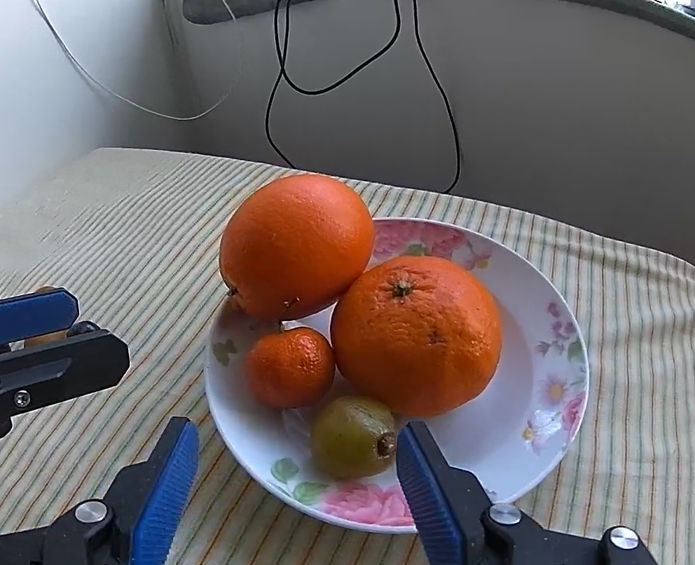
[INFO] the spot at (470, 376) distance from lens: 0.155 meters
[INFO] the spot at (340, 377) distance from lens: 0.185 meters
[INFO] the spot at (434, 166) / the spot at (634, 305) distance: 0.345 meters
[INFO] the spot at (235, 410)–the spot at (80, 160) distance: 0.454 meters
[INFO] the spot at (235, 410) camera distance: 0.167 meters
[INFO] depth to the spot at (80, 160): 0.452 meters
